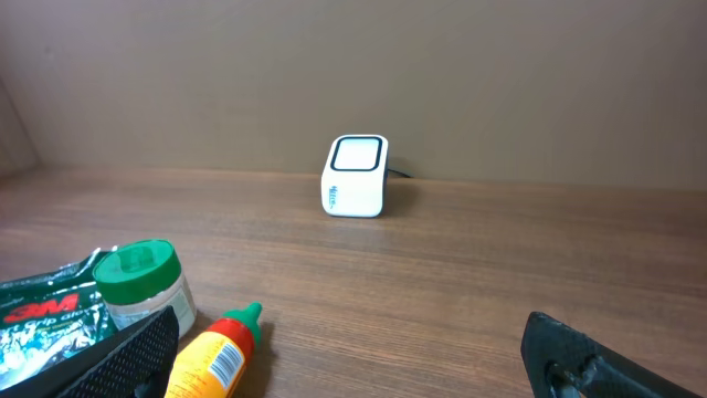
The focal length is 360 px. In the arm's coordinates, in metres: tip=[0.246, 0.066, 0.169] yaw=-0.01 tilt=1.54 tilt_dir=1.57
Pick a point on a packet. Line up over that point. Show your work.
Packet: at (55, 318)
Where the gripper would land: below the image
Error right in the image ≈ -0.303 m
Error up in the image ≈ 0.186 m
Image right, in the arm's axes = (cos(yaw), sin(yaw)) = (cos(-0.01), sin(-0.01)) = (1.000, -0.010)
Image up, in the arm's axes = (-sin(yaw), cos(yaw)) = (0.010, 1.000)
Move = error right × image right + error up × image up = -0.303 × (1.000, -0.010) + 0.186 × (0.010, 1.000) = (-0.301, 0.189) m
Goal = tip + move = (0.246, 0.066) + (-0.301, 0.189) = (-0.055, 0.255) m
Distance to move = √((-0.301)² + 0.189²) = 0.355 m
Lined up to begin with (within 0.02 m)? 0.355 ≥ 0.02, so no
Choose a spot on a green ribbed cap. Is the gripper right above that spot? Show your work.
Green ribbed cap: at (136, 272)
Where the gripper would land: below the image
Error right in the image ≈ -0.187 m
Error up in the image ≈ 0.166 m
Image right, in the arm's axes = (cos(yaw), sin(yaw)) = (cos(-0.01), sin(-0.01)) = (1.000, -0.010)
Image up, in the arm's axes = (-sin(yaw), cos(yaw)) = (0.010, 1.000)
Move = error right × image right + error up × image up = -0.187 × (1.000, -0.010) + 0.166 × (0.010, 1.000) = (-0.185, 0.168) m
Goal = tip + move = (0.246, 0.066) + (-0.185, 0.168) = (0.061, 0.234) m
Distance to move = √((-0.185)² + 0.168²) = 0.250 m
Lined up (within 0.02 m)? 0.250 ≥ 0.02, so no
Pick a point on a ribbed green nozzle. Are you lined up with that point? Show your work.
Ribbed green nozzle: at (246, 315)
Where the gripper would land: below the image
Error right in the image ≈ -0.103 m
Error up in the image ≈ 0.165 m
Image right, in the arm's axes = (cos(yaw), sin(yaw)) = (cos(-0.01), sin(-0.01)) = (1.000, -0.010)
Image up, in the arm's axes = (-sin(yaw), cos(yaw)) = (0.010, 1.000)
Move = error right × image right + error up × image up = -0.103 × (1.000, -0.010) + 0.165 × (0.010, 1.000) = (-0.101, 0.166) m
Goal = tip + move = (0.246, 0.066) + (-0.101, 0.166) = (0.145, 0.232) m
Distance to move = √((-0.101)² + 0.166²) = 0.194 m
Lined up (within 0.02 m)? 0.194 ≥ 0.02, so no
